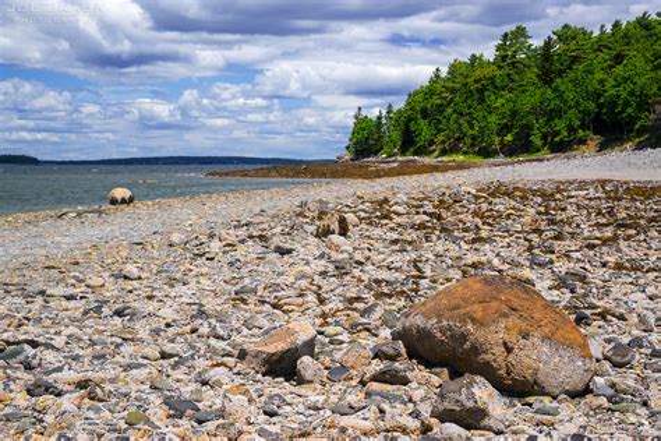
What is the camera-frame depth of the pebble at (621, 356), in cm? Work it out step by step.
Opposite edges: (610, 346), (631, 363)
True size parallel to the image plane ≈ 31.6 cm
Apparent size = √((631 - 610)² + (363 - 346)²) = 27 px
Focal length ≈ 620 px
Distance from the camera = focal length · true size / apparent size = 620 · 31.6 / 27 = 725.6 cm
